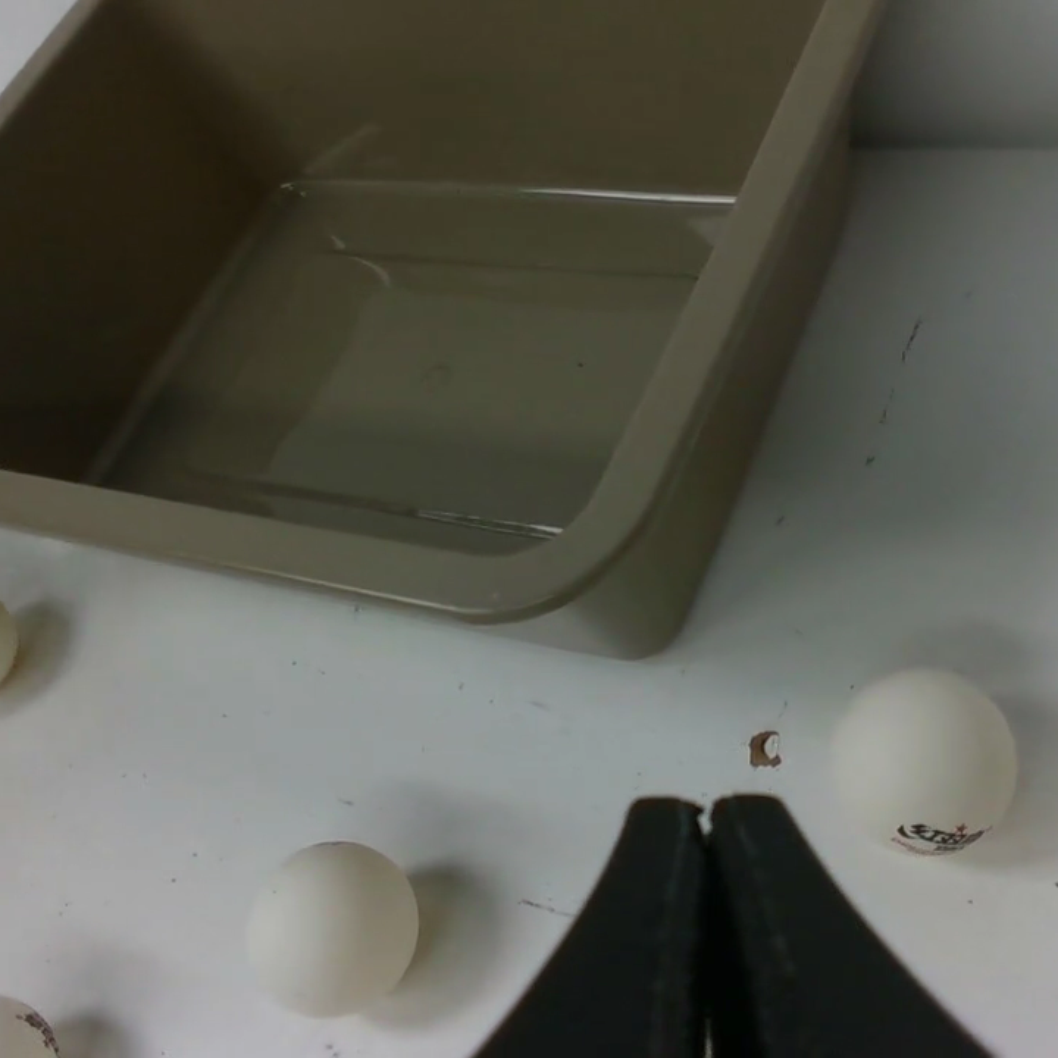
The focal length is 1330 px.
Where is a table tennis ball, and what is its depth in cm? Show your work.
Position in the image: (922, 732)
Edges: (857, 694), (990, 827)
Size in the image = sqrt((990 - 857)^2 + (827 - 694)^2) = 188 px
Actual size ≈ 3.9 cm
Distance = focal length * actual size / size in the image = 1330 * 3.9 / 188 = 27.6 cm
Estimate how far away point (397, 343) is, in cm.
46.2
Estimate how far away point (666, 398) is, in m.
0.279
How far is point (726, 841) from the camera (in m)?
0.104
